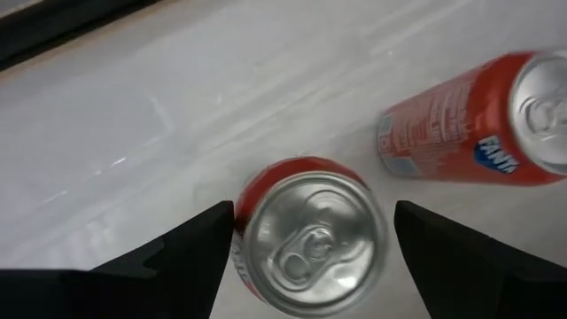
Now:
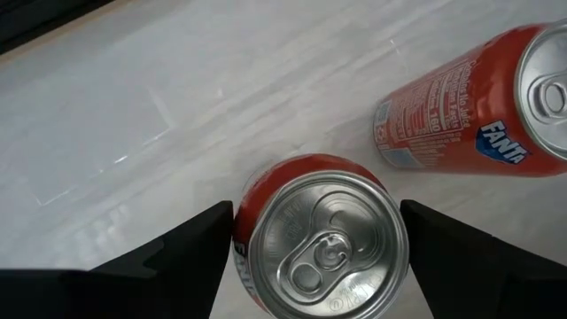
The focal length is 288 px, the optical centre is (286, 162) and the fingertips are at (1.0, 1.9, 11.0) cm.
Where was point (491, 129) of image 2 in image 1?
[487, 143]
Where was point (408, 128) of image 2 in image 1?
[411, 138]
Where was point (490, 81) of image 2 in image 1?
[486, 99]
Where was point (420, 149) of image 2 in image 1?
[421, 158]
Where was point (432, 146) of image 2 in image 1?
[433, 156]
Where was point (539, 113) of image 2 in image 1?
[530, 130]
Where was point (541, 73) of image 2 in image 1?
[532, 94]
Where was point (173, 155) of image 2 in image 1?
[171, 158]
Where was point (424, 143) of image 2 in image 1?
[426, 153]
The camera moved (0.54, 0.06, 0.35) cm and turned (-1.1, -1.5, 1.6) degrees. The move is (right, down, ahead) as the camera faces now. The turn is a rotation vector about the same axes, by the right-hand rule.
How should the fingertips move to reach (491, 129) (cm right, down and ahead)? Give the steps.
Same point in image 1: (487, 143)
Lens distortion: small
Without the rotation = (487, 143) rotated by (1.1, 1.5, -1.6) degrees = (498, 131)
Parallax in x = 498 - 491 = 7 px, too small to triangulate
Depth by eye ≈ 11.0 cm
Right of the camera = (x - centre x) × depth / focal length = (491 - 286) × 11.0 / 288 = 7.8 cm
Down from the camera = (y - centre y) × depth / focal length = (129 - 162) × 11.0 / 288 = -1.3 cm
Offset = (right, down, depth) - fingertips = (7.8, -1.3, 11.0) - (1.0, 1.9, 11.0) = (6.8, -3.2, 0.0) cm
Is that point where the fingertips would close? no
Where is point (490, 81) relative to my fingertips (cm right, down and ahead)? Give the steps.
Same point in image 1: (486, 99)
Lens distortion: small
Without the rotation = (486, 99) rotated by (1.1, 1.5, -1.6) degrees = (496, 86)
Parallax in x = 496 - 490 = 6 px, too small to triangulate
Depth by eye ≈ 10.8 cm
Right of the camera ≈ 7.8 cm
Down from the camera ≈ -3.1 cm
Offset = (right, down, depth) - fingertips = (7.8, -3.1, 10.8) - (1.0, 1.9, 11.0) = (6.8, -5.0, -0.2) cm
Is that point where the fingertips would close? no
